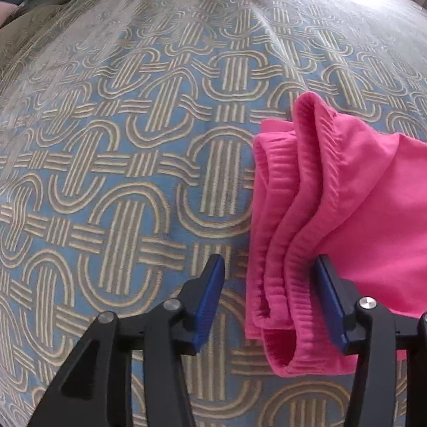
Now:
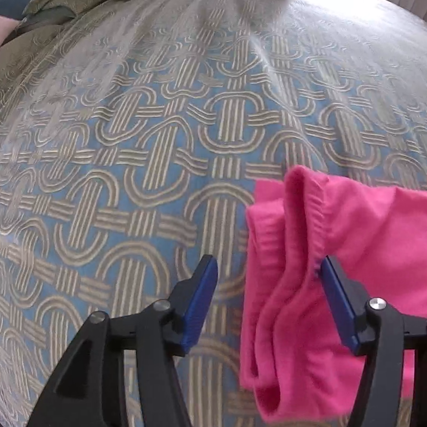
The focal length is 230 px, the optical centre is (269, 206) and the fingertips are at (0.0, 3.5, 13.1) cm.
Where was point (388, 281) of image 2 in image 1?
[399, 219]
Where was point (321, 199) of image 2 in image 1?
[332, 127]
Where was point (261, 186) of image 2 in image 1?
[267, 123]
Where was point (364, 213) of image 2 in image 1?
[374, 148]
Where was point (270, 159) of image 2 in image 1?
[274, 106]
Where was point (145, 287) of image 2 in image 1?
[142, 226]
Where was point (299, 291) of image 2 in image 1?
[315, 214]
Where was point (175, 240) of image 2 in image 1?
[177, 177]
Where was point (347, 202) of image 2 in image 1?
[356, 136]
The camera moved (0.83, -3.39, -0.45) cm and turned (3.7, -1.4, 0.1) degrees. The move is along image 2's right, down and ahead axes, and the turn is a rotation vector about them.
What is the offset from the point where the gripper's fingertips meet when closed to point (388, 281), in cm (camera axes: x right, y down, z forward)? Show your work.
In image 1: (399, 219)
Lens distortion: too large to triangulate
Depth ≈ 14.1 cm
Right of the camera ≈ 8.4 cm
Down from the camera ≈ 5.4 cm
Offset = (right, down, depth) - fingertips = (8.4, 5.4, 14.1) - (0.0, 3.5, 13.1) = (8.4, 1.9, 1.0) cm
Is that point where the fingertips would close? no
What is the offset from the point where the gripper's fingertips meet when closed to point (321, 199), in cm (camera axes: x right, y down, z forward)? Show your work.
In image 1: (332, 127)
Lens distortion: too large to triangulate
Depth ≈ 14.1 cm
Right of the camera = (x - centre x) · depth / focal length = (321 - 269) · 14.1 / 230 = 3.2 cm
Down from the camera = (y - centre y) · depth / focal length = (199 - 206) · 14.1 / 230 = -0.4 cm
Offset = (right, down, depth) - fingertips = (3.2, -0.4, 14.1) - (0.0, 3.5, 13.1) = (3.2, -3.9, 1.0) cm
Is that point where the fingertips would close? no
